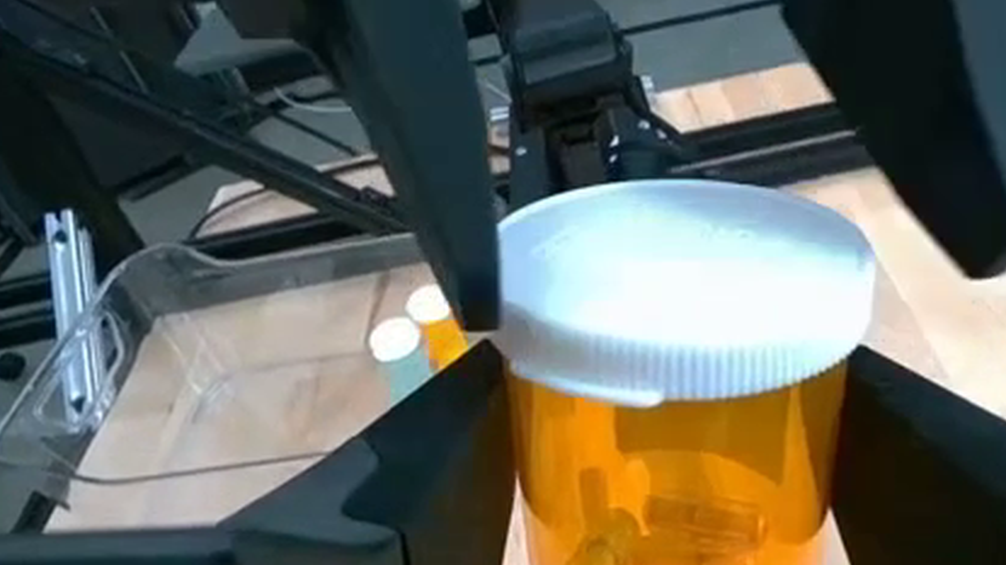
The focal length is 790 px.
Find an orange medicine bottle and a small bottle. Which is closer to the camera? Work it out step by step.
Orange medicine bottle: pixel (689, 284), depth: about 8.4 cm
Small bottle: pixel (420, 309), depth: about 47.1 cm
Compare the depths: 8.4 < 47.1
Answer: orange medicine bottle
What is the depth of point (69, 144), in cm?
52.8
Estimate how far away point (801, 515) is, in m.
0.086
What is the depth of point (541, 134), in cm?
58.9
